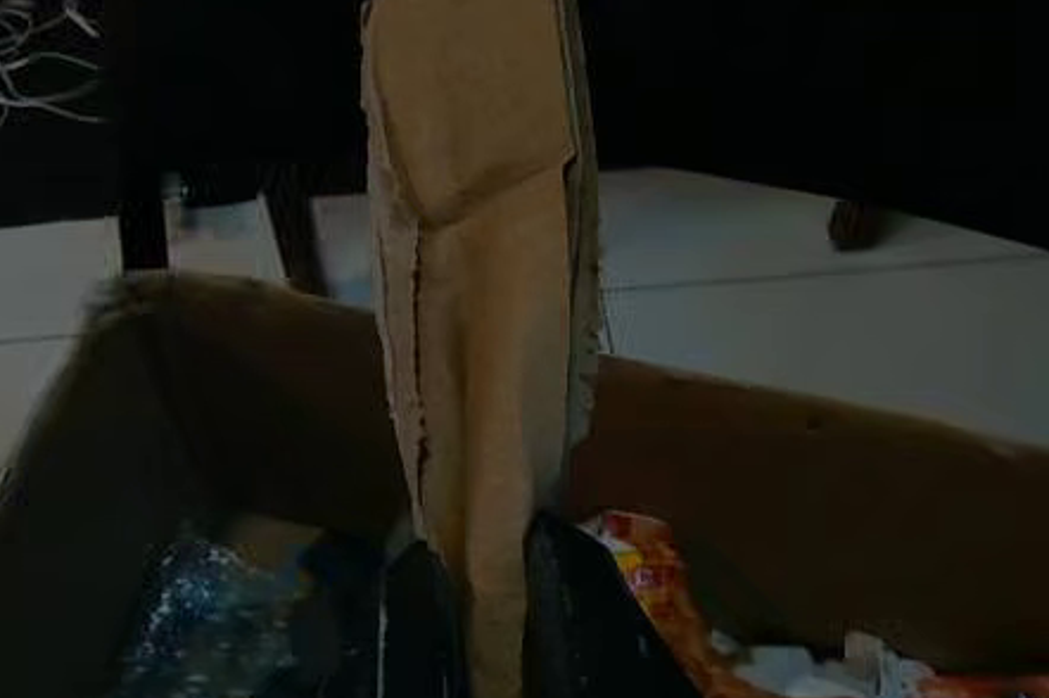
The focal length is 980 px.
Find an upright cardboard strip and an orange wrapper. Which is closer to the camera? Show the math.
Upright cardboard strip: pixel (482, 217), depth ≈ 12.4 cm
Orange wrapper: pixel (732, 692), depth ≈ 33.0 cm
Compare the depths: 12.4 < 33.0
Closer: upright cardboard strip
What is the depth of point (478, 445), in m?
0.109
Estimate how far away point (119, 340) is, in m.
0.384
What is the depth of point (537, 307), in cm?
11.3
